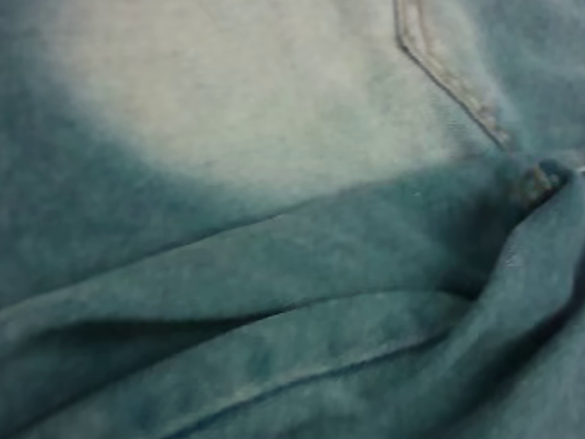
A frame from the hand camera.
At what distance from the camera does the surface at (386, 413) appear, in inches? Estimated at 9.7in.
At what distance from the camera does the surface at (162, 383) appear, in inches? Estimated at 8.1in.
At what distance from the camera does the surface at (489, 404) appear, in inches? Estimated at 10.4in.
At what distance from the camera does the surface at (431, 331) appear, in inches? Estimated at 10.1in.
